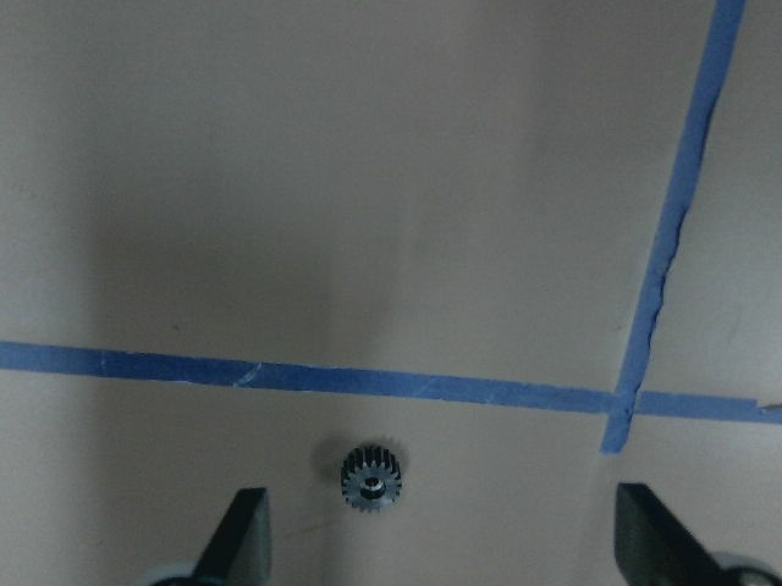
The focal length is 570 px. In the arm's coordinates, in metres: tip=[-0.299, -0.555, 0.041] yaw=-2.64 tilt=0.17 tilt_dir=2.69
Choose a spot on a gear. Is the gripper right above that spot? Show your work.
Gear: pixel (369, 477)
Spot straight below the gripper: (415, 419)
Gap right in the image: about -0.018 m
Gap up in the image: about -0.018 m
Image right, in the arm's axes = (cos(yaw), sin(yaw)) = (cos(-2.64), sin(-2.64)) = (-0.877, -0.481)
Image up, in the arm's axes = (-sin(yaw), cos(yaw)) = (0.481, -0.877)
Move = gap right * image right + gap up * image up = -0.018 * (-0.877, -0.481) + (-0.018) * (0.481, -0.877) = (0.007, 0.024) m
Target = tip + move = (-0.299, -0.555) + (0.007, 0.024) = (-0.292, -0.531) m
Distance to move = sqrt(0.007^2 + 0.024^2) = 0.025 m
Lined up (within 0.02 m)? 0.025 >= 0.02, so no
